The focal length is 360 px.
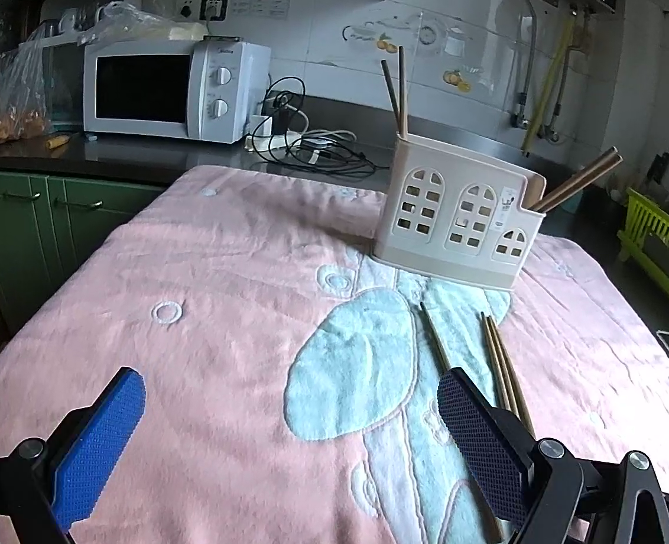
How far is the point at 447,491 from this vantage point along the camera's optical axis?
0.194 meters

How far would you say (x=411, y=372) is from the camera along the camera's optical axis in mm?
281

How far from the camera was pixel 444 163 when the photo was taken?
1.157 ft

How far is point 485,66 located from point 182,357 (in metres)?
1.186

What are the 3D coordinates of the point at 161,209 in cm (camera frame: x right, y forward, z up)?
(-22.1, 42.6, 8.1)

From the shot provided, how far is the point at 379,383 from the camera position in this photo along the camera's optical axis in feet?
0.868

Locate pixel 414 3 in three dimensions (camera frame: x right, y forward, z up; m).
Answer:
(0.272, 0.871, 0.810)

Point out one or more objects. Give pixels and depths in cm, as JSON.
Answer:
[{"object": "white microwave", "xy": [170, 90], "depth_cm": 69.4}]

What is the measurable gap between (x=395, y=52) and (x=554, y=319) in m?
0.924

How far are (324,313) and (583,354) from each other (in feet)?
0.995

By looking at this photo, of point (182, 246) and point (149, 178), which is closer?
point (182, 246)

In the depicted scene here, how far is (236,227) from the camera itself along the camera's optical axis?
16.65 inches

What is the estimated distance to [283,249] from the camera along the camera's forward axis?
0.398 meters

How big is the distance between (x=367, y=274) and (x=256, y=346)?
0.164 metres

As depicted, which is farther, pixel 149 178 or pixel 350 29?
pixel 350 29

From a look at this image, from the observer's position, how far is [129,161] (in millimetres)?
634

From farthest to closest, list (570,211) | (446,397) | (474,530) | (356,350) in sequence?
(570,211), (356,350), (474,530), (446,397)

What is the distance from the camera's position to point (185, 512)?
149 millimetres
